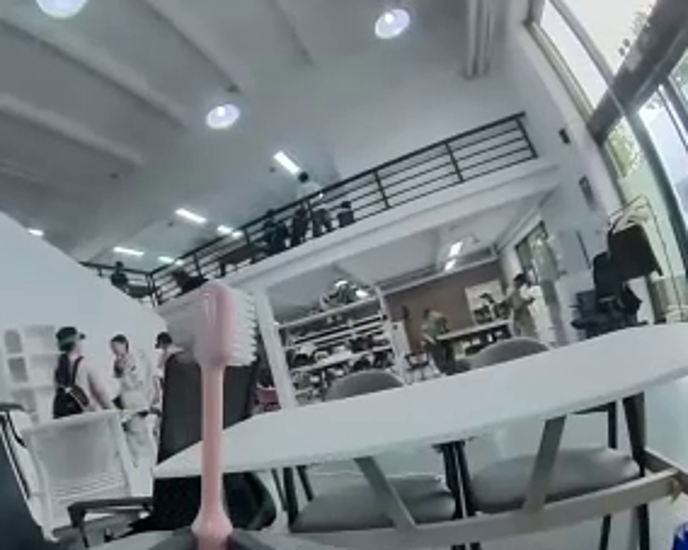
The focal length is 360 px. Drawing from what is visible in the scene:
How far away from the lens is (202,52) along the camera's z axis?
5045 millimetres

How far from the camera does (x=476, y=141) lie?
578.3 centimetres

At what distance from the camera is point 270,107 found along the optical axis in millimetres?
6322

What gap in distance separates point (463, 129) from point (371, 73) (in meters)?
1.73

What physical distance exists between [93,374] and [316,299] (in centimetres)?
472.7

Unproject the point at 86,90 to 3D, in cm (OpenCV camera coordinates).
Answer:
(-374.3, -314.5, 466.0)

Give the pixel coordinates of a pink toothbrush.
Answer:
(216, 437)

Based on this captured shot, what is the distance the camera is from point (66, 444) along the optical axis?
1115 mm

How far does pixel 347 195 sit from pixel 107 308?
4.14 meters

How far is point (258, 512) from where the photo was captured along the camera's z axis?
3.002ft

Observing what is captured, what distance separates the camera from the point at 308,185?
6.51 m

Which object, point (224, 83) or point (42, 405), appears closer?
point (42, 405)

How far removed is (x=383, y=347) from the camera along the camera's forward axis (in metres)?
5.78

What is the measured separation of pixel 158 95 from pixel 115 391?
5.10 metres

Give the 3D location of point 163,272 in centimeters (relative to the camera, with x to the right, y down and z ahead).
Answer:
(-365.9, -15.7, 694.7)

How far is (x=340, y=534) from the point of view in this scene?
0.75 metres

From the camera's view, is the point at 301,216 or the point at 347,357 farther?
the point at 301,216

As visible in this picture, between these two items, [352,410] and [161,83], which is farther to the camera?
[161,83]
